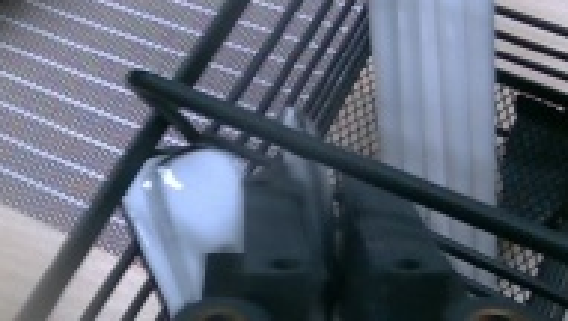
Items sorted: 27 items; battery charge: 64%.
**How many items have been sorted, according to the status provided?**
According to the status, 27 items have been sorted.

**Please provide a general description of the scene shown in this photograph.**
The photograph is a slightly blurry close-up of a black wire structure with thin parallel bars, seen from behind dark gripper parts at the bottom of the frame. A shiny whitish item and a pale, ridged, translucent item are visible among the bars. A striped, woven-looking surface and areas of light wood tone appear in the background.

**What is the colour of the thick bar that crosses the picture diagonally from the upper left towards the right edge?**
The bar is black.

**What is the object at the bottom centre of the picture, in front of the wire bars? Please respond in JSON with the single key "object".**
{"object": "dark robot gripper"}

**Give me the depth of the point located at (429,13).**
15 cm

